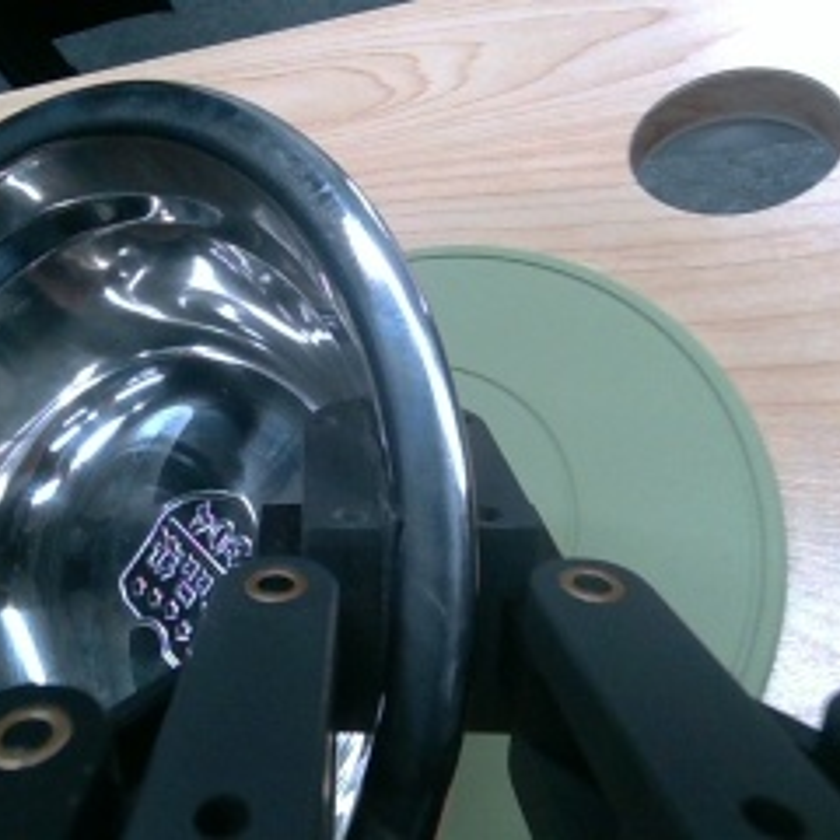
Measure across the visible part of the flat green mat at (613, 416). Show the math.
True span ≈ 11.4 cm
Edges: (501, 248), (773, 656)
Span in the image = √((773 - 501)² + (656 - 248)²) = 490 px
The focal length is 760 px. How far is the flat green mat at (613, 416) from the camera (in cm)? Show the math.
Depth = focal length × true span / span in the image = 760 × 11.4 / 490 = 17.7 cm
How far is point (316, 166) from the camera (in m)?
0.094
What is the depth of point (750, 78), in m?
0.207
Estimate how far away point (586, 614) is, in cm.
6.8
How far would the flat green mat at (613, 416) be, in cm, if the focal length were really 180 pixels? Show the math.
Depth = focal length × true span / span in the image = 180 × 11.4 / 490 = 4.2 cm
